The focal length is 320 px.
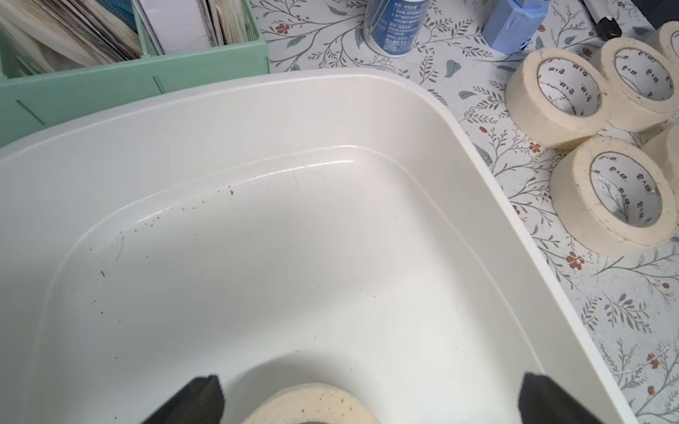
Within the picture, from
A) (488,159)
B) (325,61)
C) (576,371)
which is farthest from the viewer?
(325,61)

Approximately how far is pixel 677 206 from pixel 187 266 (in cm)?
49.8

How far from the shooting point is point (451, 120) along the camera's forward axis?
240mm

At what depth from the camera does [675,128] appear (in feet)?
1.107

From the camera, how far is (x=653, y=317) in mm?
290

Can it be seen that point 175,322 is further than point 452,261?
No

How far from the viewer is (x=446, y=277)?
0.283 m

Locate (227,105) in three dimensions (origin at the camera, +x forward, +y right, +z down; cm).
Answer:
(23.8, -7.9, -7.2)

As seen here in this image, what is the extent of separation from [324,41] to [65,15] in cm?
23.3

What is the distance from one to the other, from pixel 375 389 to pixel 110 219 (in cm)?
23.9

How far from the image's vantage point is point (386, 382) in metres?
0.248

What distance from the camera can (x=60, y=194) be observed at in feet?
0.747

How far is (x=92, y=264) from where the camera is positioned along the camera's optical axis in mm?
262

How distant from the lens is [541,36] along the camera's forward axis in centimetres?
42.4

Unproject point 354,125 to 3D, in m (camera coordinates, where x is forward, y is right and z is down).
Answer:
(0.283, 0.014, -0.072)

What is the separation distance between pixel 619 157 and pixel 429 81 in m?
0.221

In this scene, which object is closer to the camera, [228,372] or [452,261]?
[228,372]

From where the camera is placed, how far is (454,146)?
0.239 m

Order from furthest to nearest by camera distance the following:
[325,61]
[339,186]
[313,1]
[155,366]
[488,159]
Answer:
[313,1] > [325,61] > [488,159] > [339,186] > [155,366]

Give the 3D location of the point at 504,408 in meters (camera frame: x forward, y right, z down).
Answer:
(0.247, 0.133, 0.148)

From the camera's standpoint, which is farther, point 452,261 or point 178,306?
point 452,261

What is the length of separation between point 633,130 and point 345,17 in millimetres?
386

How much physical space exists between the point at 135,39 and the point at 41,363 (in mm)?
226
